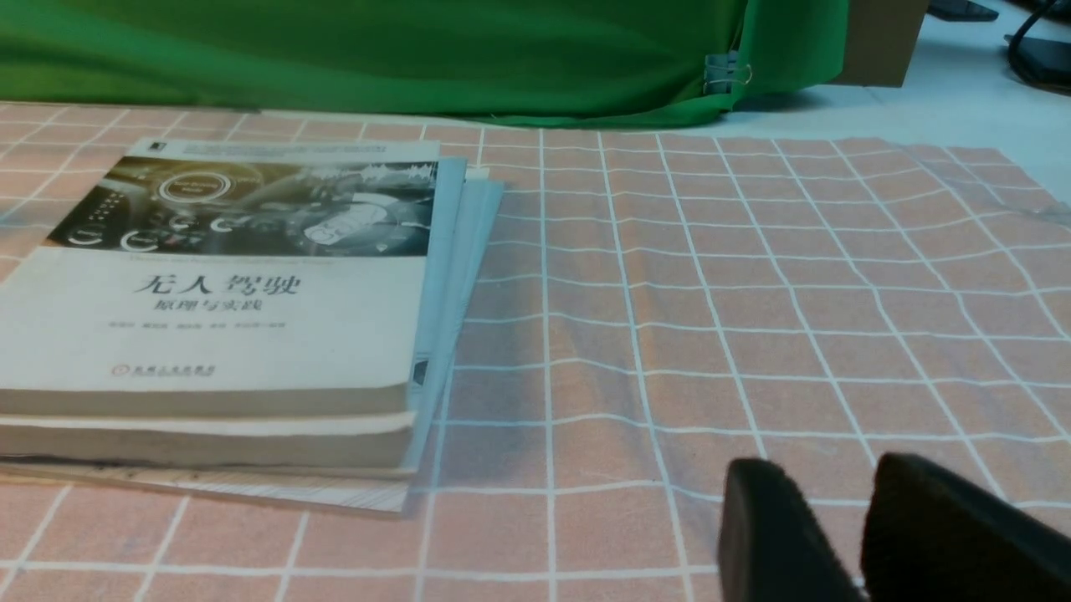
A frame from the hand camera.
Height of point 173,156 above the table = 3.8 cm
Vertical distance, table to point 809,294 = 0.0 cm
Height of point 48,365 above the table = 3.4 cm
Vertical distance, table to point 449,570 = 0.0 cm
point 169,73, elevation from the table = 2.8 cm
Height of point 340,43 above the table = 5.0 cm
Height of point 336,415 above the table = 2.3 cm
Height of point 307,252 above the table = 3.2 cm
